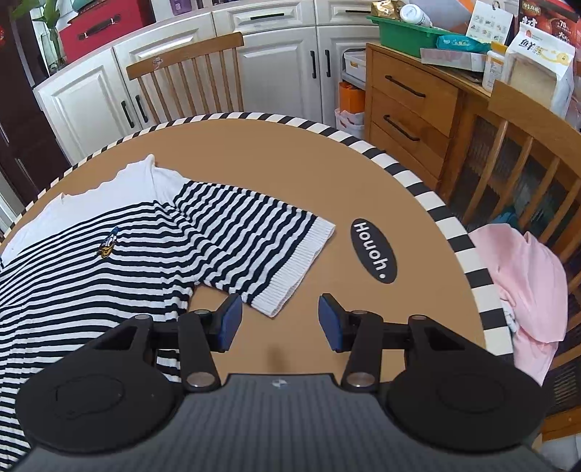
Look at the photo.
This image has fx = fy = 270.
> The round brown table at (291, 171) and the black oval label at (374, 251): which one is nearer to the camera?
the black oval label
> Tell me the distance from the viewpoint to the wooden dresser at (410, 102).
0.659 meters
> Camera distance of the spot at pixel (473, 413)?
0.037 meters
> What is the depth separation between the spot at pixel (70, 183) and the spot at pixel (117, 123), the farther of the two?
0.557 meters
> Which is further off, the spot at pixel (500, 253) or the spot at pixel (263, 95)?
the spot at pixel (263, 95)
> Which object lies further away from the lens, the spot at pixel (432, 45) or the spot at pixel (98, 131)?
the spot at pixel (98, 131)
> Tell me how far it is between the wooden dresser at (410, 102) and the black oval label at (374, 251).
0.640 meters
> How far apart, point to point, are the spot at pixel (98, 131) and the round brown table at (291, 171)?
1.174 meters
